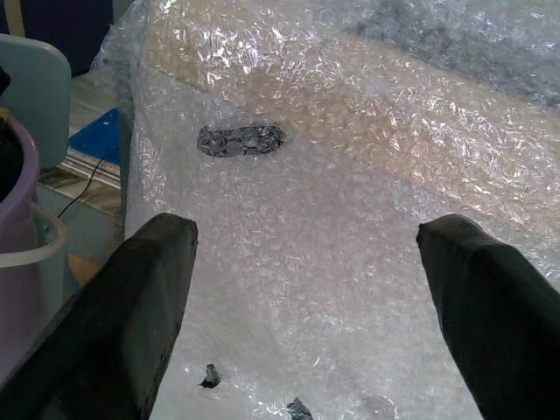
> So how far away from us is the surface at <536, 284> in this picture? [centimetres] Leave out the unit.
6.3
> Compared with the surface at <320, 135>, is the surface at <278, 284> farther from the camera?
yes
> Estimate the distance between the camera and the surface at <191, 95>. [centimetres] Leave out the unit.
19.2
